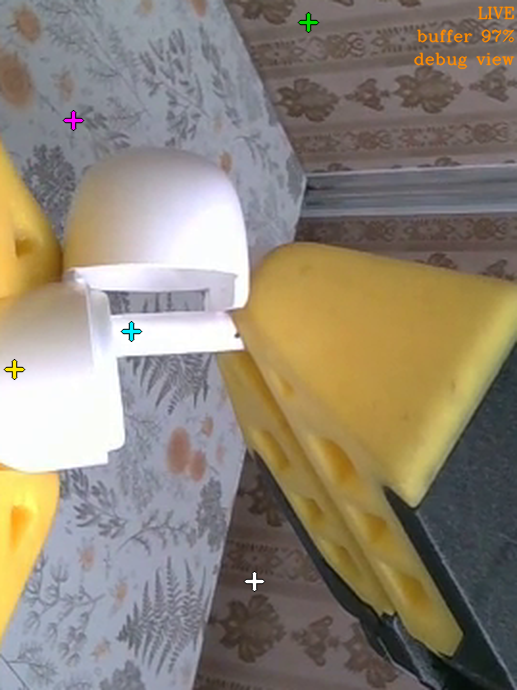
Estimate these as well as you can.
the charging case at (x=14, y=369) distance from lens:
76 millimeters
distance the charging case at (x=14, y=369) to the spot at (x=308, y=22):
761 millimeters
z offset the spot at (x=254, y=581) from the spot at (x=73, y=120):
270 millimeters
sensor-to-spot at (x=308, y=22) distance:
759 millimeters
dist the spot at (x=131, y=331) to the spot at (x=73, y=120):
456 millimeters
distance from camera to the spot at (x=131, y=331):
97 millimeters
